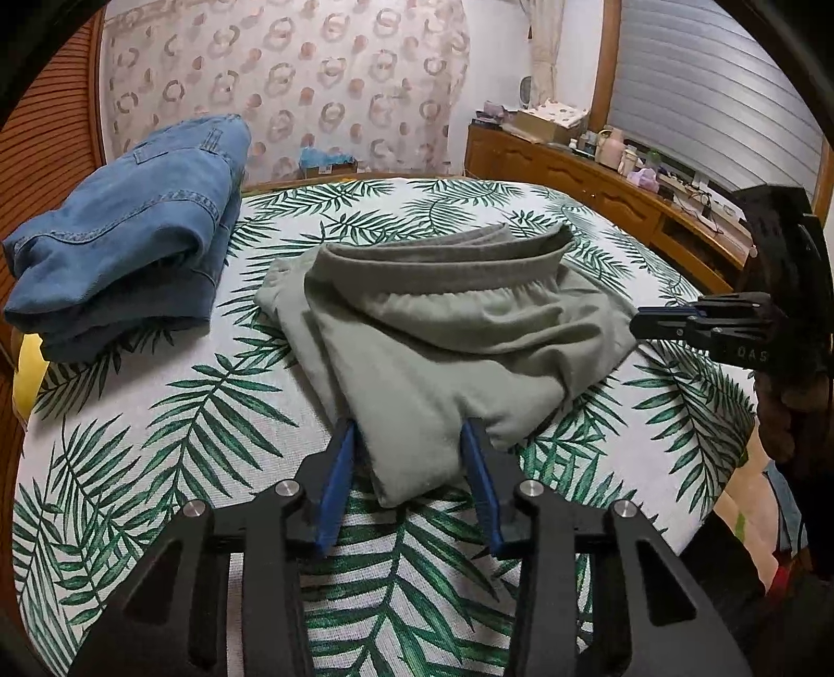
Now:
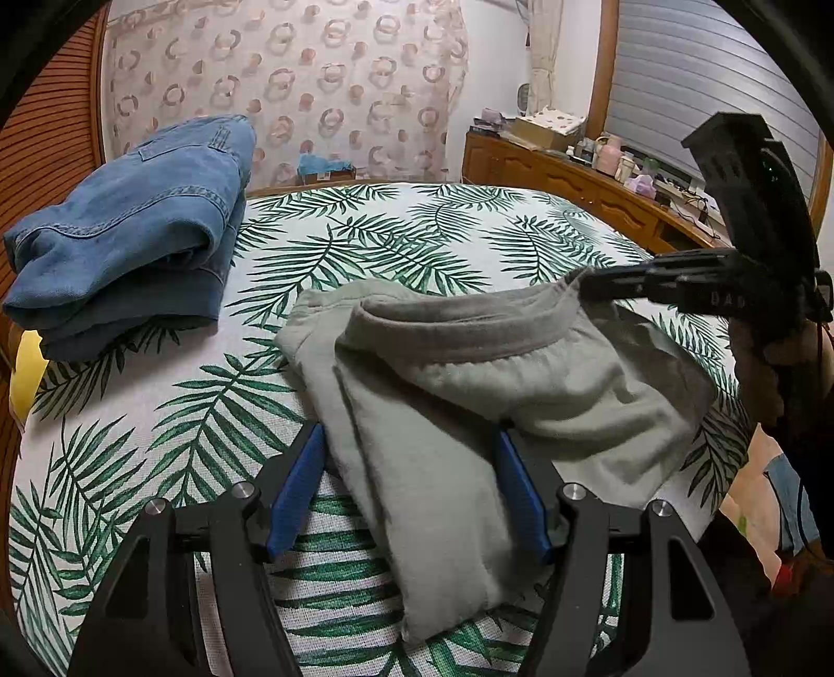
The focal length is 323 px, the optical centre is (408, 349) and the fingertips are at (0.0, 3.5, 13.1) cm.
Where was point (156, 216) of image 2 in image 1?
[147, 222]
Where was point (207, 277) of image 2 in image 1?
[199, 279]
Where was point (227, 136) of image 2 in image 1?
[219, 137]
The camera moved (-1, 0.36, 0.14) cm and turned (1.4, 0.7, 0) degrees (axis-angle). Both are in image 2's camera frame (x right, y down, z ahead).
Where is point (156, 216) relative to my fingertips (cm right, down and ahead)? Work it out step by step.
In image 1: (147, 222)
Lens distortion: too large to triangulate
Depth ≈ 11.7 cm
Right of the camera ≈ -13.0 cm
Down from the camera ≈ -6.9 cm
From the fingertips = (right, down, depth) − fingertips = (-13.0, -6.9, 11.7) − (0.0, 3.5, 13.1) = (-13.0, -10.4, -1.4) cm
Between the fingers? no
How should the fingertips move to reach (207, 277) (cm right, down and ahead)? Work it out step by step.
In image 1: (199, 279)
Lens distortion: too large to triangulate
Depth ≈ 15.4 cm
Right of the camera ≈ -11.4 cm
Down from the camera ≈ -4.1 cm
From the fingertips = (right, down, depth) − fingertips = (-11.4, -4.1, 15.4) − (0.0, 3.5, 13.1) = (-11.4, -7.6, 2.3) cm
Between the fingers? no
